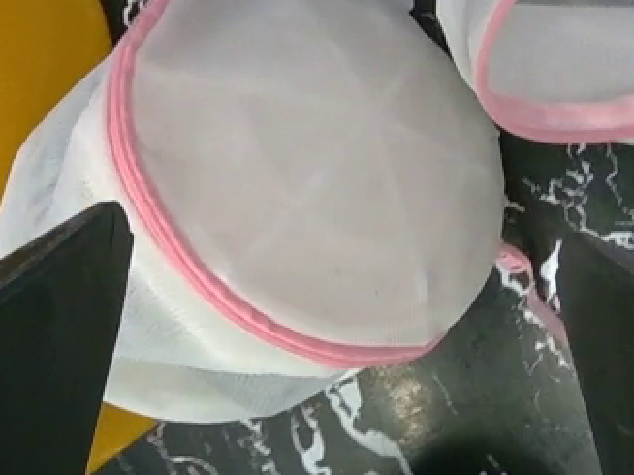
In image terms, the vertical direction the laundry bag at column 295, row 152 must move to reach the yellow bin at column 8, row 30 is up.
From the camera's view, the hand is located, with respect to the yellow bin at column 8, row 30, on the right.
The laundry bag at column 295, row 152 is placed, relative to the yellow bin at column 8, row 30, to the right in this shot.
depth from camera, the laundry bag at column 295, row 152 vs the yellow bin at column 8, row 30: closer
